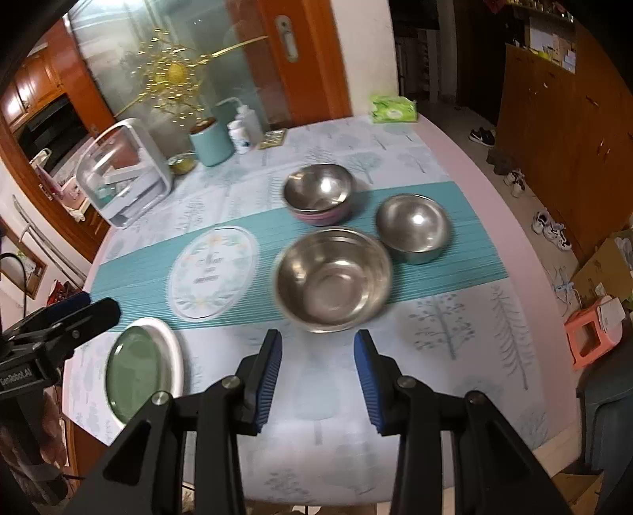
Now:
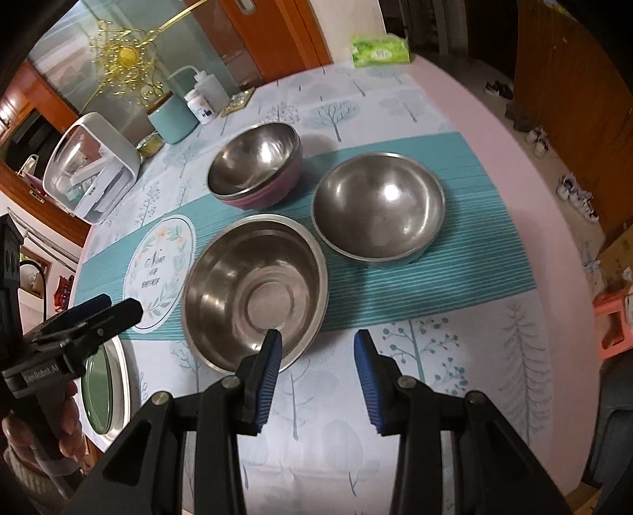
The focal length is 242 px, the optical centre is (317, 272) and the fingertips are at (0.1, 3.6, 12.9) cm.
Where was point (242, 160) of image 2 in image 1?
[308, 187]
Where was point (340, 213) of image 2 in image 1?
[390, 230]
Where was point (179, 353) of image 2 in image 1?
[246, 334]
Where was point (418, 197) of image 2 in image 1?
[434, 222]
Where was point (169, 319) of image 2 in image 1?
[234, 308]
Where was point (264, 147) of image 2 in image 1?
[325, 181]
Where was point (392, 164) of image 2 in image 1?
[419, 201]
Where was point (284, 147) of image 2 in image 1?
[342, 182]
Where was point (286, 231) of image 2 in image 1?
[356, 239]
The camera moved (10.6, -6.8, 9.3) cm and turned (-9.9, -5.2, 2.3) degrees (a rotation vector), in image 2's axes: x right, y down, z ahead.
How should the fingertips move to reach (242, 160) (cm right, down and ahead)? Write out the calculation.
Match in image 1: (308, 187)
Lens distortion: too large to triangulate
Estimated depth ≈ 27.6 cm
Right of the camera ≈ -9.7 cm
Down from the camera ≈ -14.4 cm
Offset = (right, down, depth) - fingertips = (-9.7, -14.4, 27.6) - (0.1, 3.6, 12.9) = (-9.8, -18.0, 14.7) cm
Between the fingers? no
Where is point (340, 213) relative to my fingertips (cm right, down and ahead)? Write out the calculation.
Match in image 1: (390, 230)
Lens distortion: small
With the camera's turn undone = (390, 230) rotated by (9.9, 5.2, -2.3) degrees = (416, 179)
Shift in x = 416 - 340 = 76 px
Pixels from centre = 416 - 317 = 99 px
Depth = (focal length * move right - pixels from centre * move ahead) / shift = (242 * 10.6 - 99 * 9.3) / 76 = (2565.2 - 920.7) / 76 = 1644.5 / 76 = 21.6 cm
Right of the camera ≈ 2.1 cm
Down from the camera ≈ -5.5 cm
Offset = (right, down, depth) - fingertips = (2.1, -5.5, 21.6) - (0.1, 3.6, 12.9) = (2.0, -9.1, 8.7) cm
Between the fingers? no
